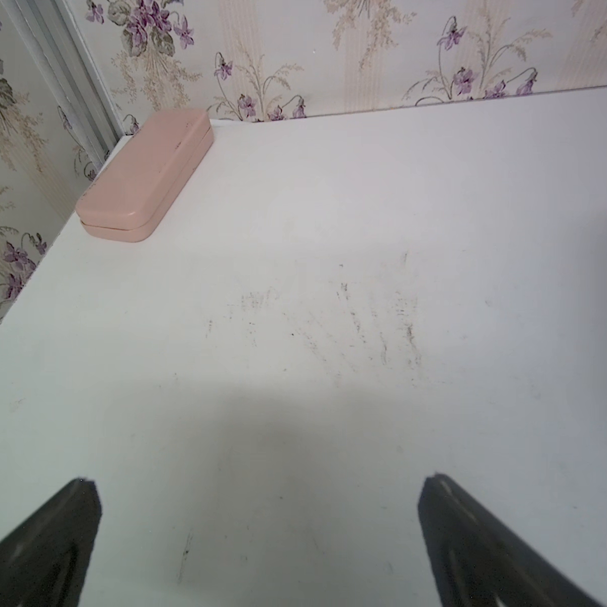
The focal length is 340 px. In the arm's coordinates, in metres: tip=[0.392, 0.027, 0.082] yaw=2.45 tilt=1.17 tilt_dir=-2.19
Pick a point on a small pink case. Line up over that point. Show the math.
Small pink case: pixel (122, 207)
Going straight down, the gripper lands at: (289, 533)
Error right in the image ≈ -0.122 m
Error up in the image ≈ 0.212 m
Image right, in the arm's axes = (cos(yaw), sin(yaw)) = (cos(2.45), sin(2.45)) = (-0.770, 0.638)
Image up, in the arm's axes = (-sin(yaw), cos(yaw)) = (-0.638, -0.770)
Move = error right * image right + error up * image up = -0.122 * (-0.770, 0.638) + 0.212 * (-0.638, -0.770) = (-0.041, -0.241) m
New position = tip + move = (0.392, 0.027) + (-0.041, -0.241) = (0.351, -0.214) m
Length of the move = sqrt((-0.041)^2 + (-0.241)^2) = 0.244 m
Lined up already (within 0.02 m)? 0.244 >= 0.02, so no
